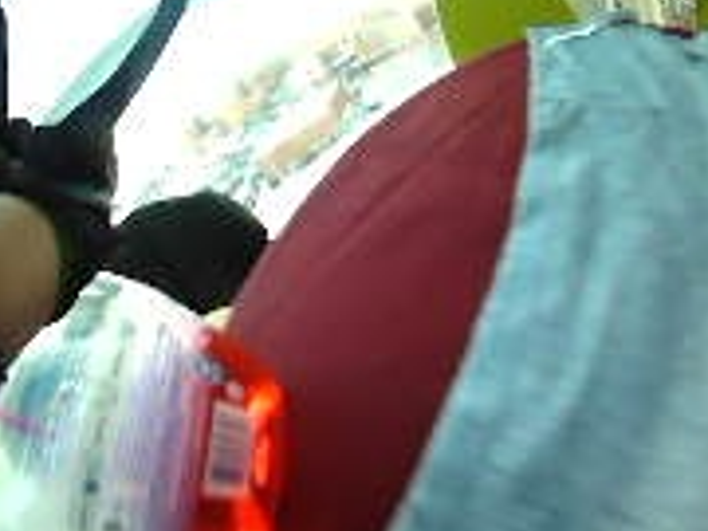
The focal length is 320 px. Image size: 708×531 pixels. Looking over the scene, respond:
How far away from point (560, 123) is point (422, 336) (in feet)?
0.42

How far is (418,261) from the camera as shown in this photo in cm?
14.1

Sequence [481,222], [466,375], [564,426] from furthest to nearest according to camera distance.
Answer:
1. [481,222]
2. [466,375]
3. [564,426]

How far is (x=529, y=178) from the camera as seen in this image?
0.404ft

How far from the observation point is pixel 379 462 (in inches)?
3.64

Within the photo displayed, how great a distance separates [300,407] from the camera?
131mm

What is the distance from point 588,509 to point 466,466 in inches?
1.39

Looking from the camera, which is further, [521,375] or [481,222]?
[481,222]

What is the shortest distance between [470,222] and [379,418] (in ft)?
0.30

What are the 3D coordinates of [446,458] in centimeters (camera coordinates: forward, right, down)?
(7.6, 2.6, 5.2)

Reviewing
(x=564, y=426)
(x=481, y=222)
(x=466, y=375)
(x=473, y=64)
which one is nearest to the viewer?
(x=564, y=426)

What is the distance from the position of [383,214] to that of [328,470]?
5.34 inches

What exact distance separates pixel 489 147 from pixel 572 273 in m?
0.10

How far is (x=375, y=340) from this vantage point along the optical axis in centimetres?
12.9

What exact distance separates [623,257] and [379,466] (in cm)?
10.5

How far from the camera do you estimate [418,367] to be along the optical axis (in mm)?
107

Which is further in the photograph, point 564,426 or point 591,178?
point 591,178

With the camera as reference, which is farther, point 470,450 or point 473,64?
point 473,64

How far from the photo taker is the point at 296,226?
0.830 feet

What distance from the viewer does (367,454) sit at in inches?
3.80

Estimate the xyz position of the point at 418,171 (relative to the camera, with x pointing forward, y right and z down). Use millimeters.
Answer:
(190, 39, -58)

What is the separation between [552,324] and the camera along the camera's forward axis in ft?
0.27

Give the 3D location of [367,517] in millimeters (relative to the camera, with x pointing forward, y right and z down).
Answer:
(81, 5, 79)
